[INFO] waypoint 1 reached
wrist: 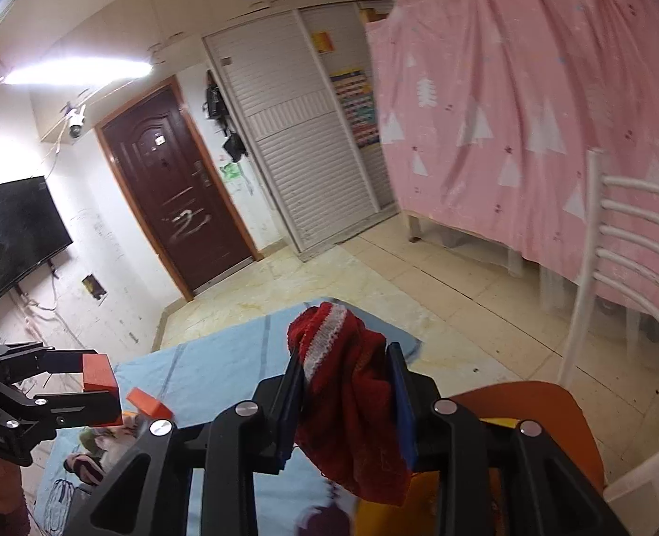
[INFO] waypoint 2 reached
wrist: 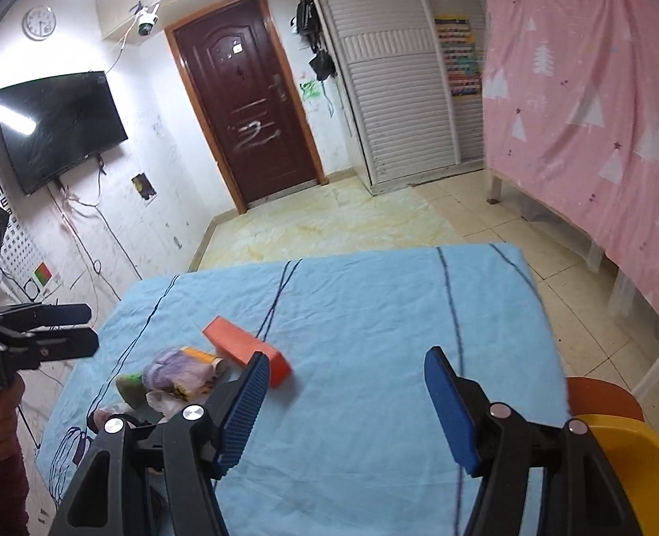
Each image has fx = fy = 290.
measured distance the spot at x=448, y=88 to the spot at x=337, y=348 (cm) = 223
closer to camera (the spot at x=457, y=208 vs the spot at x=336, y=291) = spot at x=336, y=291
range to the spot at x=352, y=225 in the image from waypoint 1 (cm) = 241
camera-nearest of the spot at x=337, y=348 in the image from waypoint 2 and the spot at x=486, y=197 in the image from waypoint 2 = spot at x=337, y=348 in the image from waypoint 2
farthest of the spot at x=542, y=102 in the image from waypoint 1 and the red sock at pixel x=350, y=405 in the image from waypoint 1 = spot at x=542, y=102 in the image from waypoint 1
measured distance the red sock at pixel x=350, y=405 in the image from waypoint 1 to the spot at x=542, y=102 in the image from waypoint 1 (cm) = 119
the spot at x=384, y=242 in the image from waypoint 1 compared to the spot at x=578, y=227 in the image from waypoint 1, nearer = spot at x=578, y=227 in the image from waypoint 1
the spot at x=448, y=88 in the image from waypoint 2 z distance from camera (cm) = 171
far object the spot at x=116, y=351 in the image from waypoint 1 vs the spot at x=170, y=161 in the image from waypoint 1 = spot at x=170, y=161 in the image from waypoint 1
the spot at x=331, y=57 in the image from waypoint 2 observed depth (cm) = 156
